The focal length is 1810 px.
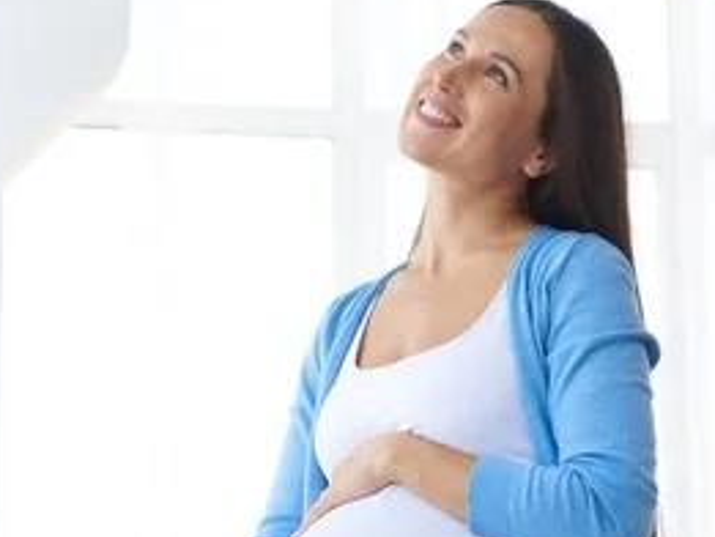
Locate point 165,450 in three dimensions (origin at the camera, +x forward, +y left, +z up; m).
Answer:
(4.03, 0.43, -0.41)

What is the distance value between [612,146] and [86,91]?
248cm

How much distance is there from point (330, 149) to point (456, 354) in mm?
2927

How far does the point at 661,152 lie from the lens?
14.7 feet

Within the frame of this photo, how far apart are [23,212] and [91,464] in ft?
1.99

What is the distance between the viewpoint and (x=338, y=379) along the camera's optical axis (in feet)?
5.24

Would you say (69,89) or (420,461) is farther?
(69,89)

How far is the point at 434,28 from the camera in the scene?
4.32 m

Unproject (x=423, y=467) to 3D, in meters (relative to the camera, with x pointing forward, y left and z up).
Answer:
(1.41, -0.05, -0.16)

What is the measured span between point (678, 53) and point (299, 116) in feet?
3.17

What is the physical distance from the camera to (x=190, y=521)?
4.03 metres

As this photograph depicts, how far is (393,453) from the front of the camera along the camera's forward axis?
143 cm

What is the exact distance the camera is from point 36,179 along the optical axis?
420 cm

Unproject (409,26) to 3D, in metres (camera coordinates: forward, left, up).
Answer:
(4.32, -0.12, 0.57)

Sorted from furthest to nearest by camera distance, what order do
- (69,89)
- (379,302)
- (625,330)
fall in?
(69,89)
(379,302)
(625,330)

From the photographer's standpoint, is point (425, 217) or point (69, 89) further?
point (69, 89)

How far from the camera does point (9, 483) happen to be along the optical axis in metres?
4.06

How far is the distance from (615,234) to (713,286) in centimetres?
284

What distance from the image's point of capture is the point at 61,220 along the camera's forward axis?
4.17 meters

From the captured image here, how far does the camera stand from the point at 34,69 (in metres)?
3.91

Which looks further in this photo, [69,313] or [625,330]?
[69,313]

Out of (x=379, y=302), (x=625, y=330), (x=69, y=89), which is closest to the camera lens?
(x=625, y=330)

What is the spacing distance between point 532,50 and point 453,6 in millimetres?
2751
